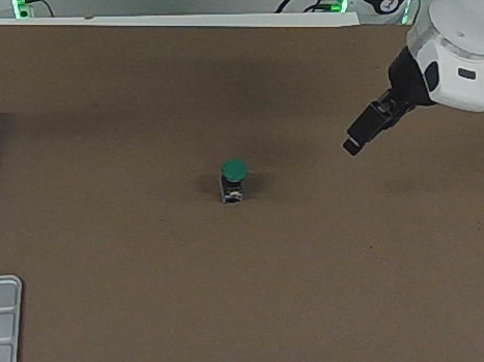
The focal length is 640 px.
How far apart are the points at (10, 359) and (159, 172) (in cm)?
36.5
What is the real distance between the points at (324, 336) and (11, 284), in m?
0.452
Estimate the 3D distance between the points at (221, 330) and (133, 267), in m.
0.158
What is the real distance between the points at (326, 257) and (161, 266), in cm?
25.2
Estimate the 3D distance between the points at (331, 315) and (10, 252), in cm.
47.9
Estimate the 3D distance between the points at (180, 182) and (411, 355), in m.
0.422
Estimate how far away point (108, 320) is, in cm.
90.0
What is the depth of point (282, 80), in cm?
116.9
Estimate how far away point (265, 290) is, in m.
0.929
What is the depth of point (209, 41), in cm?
122.3
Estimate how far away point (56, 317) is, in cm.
90.0
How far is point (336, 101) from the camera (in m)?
1.138
